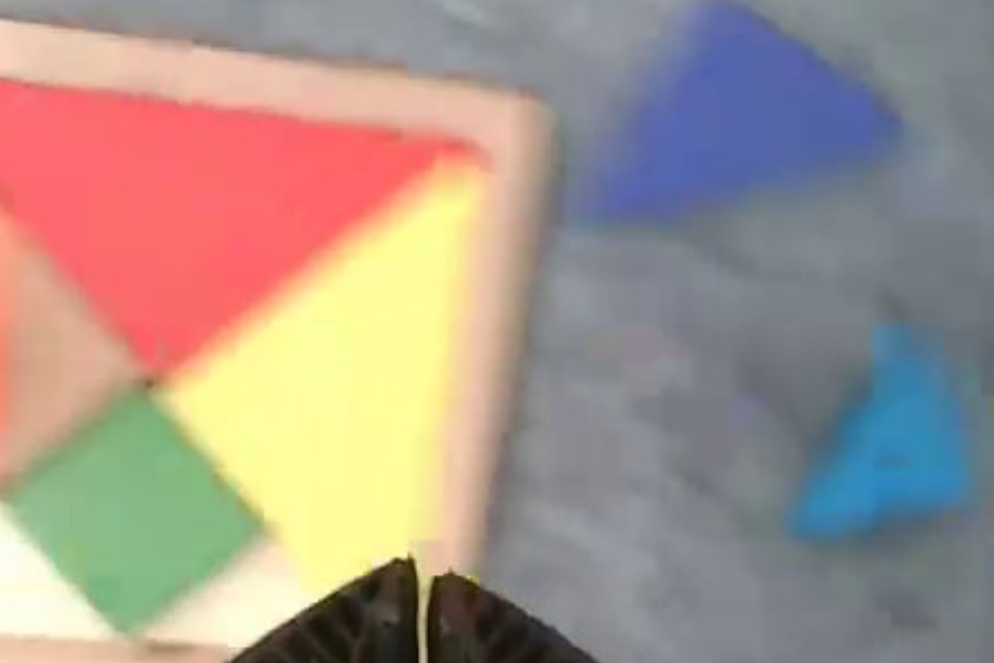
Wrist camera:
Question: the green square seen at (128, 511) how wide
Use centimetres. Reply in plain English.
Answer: It's about 3.3 cm across.

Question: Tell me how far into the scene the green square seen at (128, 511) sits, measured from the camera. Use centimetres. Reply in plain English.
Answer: It's roughly 18.0 cm from the lens.

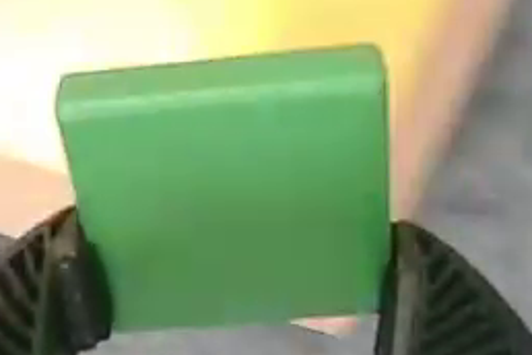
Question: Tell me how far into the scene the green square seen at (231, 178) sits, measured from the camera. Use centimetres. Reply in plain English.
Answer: It's roughly 11.1 cm from the lens.

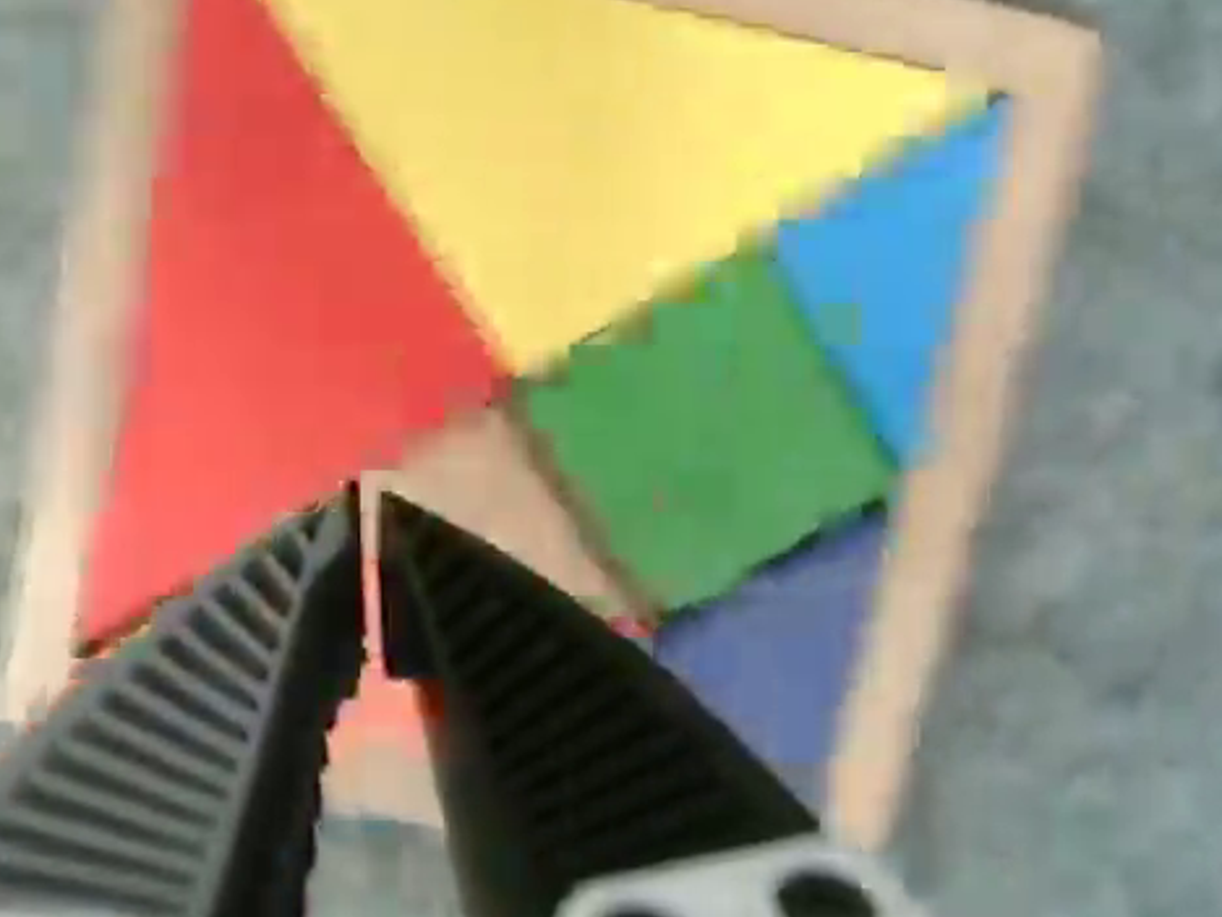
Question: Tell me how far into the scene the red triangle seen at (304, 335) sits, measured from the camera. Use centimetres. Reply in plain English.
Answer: It's roughly 15.6 cm from the lens.

